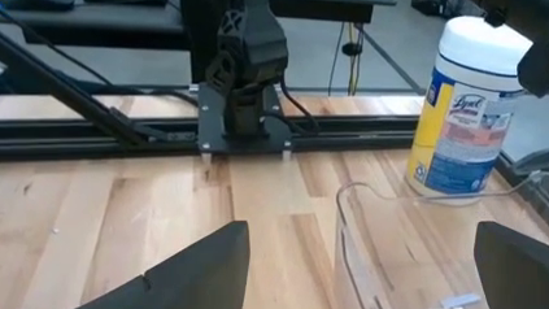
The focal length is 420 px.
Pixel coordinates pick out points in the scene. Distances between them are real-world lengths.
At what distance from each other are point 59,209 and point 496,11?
0.467m

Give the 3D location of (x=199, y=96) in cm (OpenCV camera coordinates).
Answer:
(-11.5, -9.0, 68.0)

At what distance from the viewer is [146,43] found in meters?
0.869

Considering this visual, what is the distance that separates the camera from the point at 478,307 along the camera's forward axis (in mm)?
382

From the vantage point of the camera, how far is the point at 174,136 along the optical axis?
577mm

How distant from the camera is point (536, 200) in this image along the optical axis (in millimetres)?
513

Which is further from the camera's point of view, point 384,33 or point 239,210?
point 384,33

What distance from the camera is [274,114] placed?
0.616 metres

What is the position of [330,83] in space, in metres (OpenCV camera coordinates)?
(0.401, -0.496, 2.946)

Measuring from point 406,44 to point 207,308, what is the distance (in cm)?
413.7

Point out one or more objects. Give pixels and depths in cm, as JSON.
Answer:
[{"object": "Lysol wipes", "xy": [466, 107], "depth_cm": 44.2}]

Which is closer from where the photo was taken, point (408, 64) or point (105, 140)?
point (105, 140)

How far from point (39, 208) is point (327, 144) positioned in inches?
14.19

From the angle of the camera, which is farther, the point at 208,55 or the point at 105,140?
the point at 208,55

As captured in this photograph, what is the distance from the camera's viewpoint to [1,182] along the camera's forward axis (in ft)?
1.711

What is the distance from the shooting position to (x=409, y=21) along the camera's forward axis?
455.7cm

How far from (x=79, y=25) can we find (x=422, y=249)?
735 millimetres

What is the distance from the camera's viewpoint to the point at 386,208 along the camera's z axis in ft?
1.658
